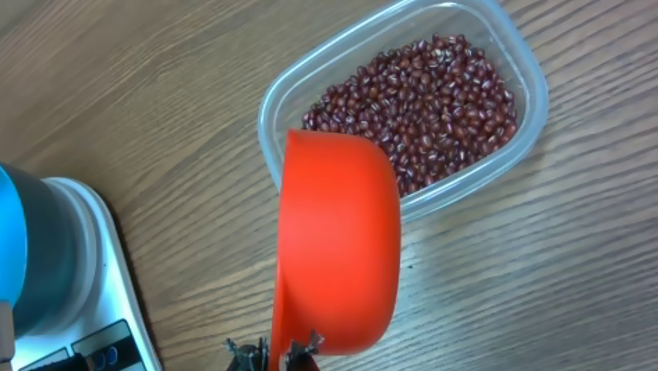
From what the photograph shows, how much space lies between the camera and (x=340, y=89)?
31.4 centimetres

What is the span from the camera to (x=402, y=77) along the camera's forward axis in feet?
0.98

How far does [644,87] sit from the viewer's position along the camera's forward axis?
300 millimetres

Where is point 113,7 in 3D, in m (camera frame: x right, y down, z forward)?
(-0.219, -0.181, 0.446)

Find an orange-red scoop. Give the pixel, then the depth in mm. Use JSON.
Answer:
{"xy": [339, 240], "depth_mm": 96}

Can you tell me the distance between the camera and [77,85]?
0.45m

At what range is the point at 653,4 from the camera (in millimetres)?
306

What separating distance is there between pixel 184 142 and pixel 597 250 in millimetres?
320

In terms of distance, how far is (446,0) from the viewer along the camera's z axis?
27.3 centimetres

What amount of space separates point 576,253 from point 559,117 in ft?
0.29

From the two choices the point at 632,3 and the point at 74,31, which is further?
the point at 74,31

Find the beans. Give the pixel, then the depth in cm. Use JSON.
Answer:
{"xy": [428, 81], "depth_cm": 29.3}

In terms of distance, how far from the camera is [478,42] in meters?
0.29

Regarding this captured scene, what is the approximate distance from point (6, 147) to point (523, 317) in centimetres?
52.4

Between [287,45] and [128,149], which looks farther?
[128,149]

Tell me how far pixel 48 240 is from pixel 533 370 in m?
0.35

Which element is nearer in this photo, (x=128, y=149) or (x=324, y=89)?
(x=324, y=89)

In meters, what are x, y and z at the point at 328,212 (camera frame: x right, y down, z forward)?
(0.000, 0.006, 0.097)

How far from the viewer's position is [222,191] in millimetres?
376
